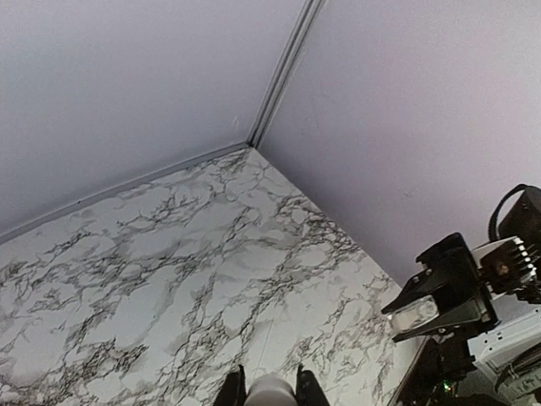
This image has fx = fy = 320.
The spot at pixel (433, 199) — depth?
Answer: 68.6 centimetres, roughly.
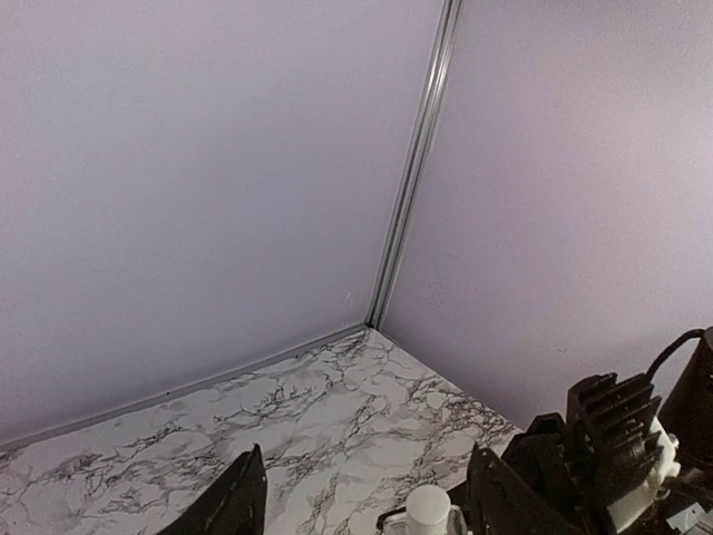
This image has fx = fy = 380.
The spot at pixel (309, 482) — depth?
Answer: 50.2 centimetres, roughly.
